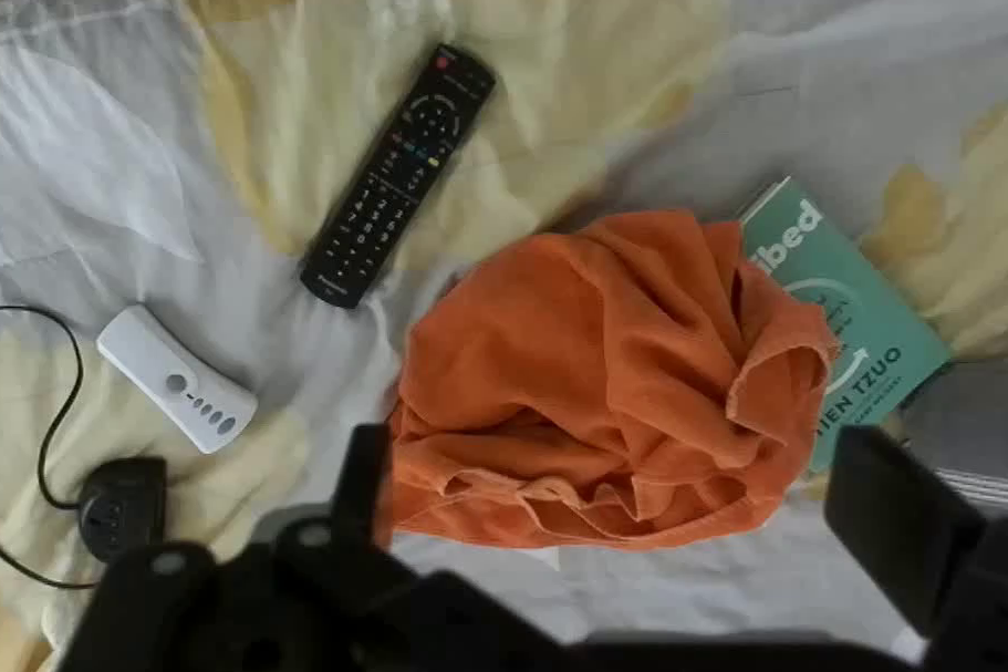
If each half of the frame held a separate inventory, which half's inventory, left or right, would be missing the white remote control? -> right
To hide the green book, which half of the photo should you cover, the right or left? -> right
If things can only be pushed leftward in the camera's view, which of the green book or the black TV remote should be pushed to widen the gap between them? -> the black TV remote
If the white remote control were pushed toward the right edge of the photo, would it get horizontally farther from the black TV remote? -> no
